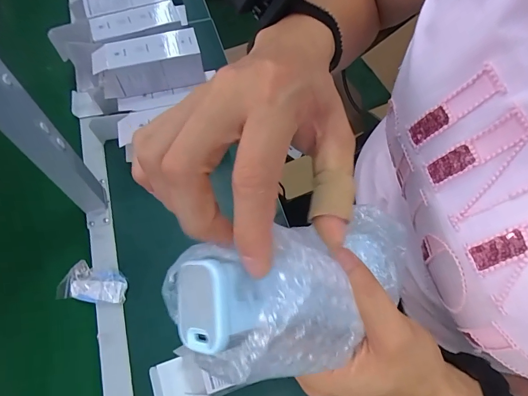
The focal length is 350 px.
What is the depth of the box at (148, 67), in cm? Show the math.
Opposite edges: (93, 74), (200, 53)
True size ~ 19.8 cm
Apparent size = sqrt((200 - 93)**2 + (74 - 53)**2) = 109 px
Distance = focal length * true size / apparent size = 350 * 19.8 / 109 = 63.6 cm
